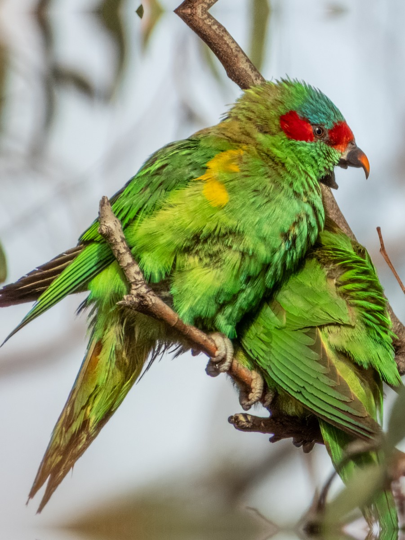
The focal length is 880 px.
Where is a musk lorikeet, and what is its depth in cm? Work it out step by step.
Pixel: (327, 351)
Edges: (327, 218), (368, 520)
Size in the image = sqrt((368 - 327)^2 + (520 - 218)^2) = 305 px
True size: about 12.0 cm
Depth = focal length * true size / size in the image = 880 * 12.0 / 305 = 34.6 cm
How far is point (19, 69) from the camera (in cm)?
44.7
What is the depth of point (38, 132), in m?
0.416
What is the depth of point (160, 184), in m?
0.355
